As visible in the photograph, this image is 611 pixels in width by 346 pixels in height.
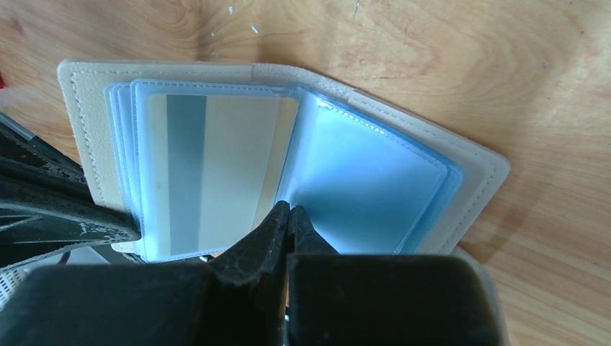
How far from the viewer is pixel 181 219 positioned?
13.6 centimetres

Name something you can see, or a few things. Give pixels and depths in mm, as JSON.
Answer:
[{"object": "pale blue pocket leaves", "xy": [367, 187], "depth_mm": 124}, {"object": "tan-gold credit card", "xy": [217, 174], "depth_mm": 129}]

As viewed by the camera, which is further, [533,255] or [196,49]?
[196,49]

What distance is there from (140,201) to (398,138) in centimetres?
10.4

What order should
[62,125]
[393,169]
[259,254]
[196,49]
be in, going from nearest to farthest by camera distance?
1. [259,254]
2. [393,169]
3. [196,49]
4. [62,125]

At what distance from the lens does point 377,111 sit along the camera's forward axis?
0.372ft

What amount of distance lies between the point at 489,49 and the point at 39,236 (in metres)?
0.185

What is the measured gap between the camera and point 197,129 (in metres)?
0.113

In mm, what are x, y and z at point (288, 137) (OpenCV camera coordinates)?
(-6, -15, 133)

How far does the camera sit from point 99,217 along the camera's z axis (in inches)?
4.87

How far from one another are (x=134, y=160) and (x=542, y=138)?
135mm

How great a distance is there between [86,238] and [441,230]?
0.147 m

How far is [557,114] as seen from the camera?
0.285 ft

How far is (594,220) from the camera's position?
9.2 cm

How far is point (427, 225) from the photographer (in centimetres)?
11.8

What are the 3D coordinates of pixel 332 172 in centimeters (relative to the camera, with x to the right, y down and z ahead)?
(1.3, 0.1, 12.9)

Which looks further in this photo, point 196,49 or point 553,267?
point 196,49

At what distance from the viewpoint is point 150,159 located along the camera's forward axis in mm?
113
